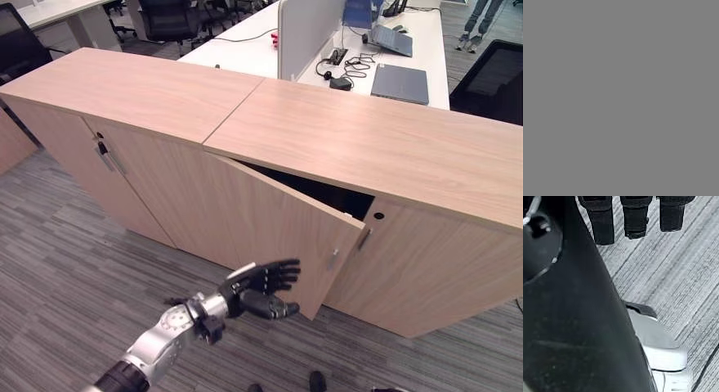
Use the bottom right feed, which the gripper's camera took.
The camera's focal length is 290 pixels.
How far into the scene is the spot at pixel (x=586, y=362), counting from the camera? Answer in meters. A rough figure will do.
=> Depth: 0.08 meters.
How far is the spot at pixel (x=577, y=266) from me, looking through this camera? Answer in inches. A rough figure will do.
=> 3 inches, roughly.
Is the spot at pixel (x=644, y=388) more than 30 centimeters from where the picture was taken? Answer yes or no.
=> no
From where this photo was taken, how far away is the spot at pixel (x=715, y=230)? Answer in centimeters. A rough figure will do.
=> 57 centimeters or so.
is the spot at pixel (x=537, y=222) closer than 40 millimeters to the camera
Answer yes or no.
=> no
